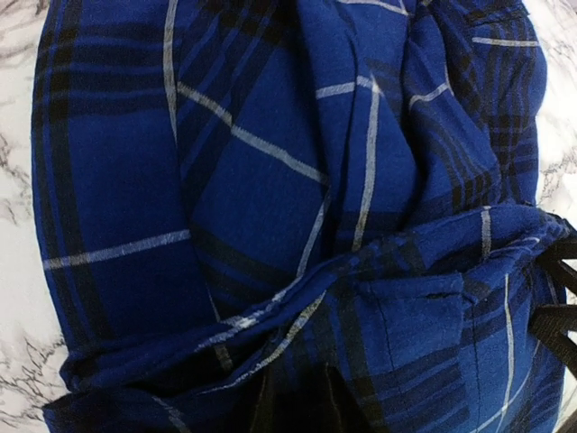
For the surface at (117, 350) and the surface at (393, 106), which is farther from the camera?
the surface at (393, 106)
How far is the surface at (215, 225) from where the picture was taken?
roughly 3.7 inches
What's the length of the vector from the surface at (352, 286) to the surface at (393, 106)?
roughly 3.1 inches
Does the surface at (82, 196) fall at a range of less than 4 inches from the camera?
yes
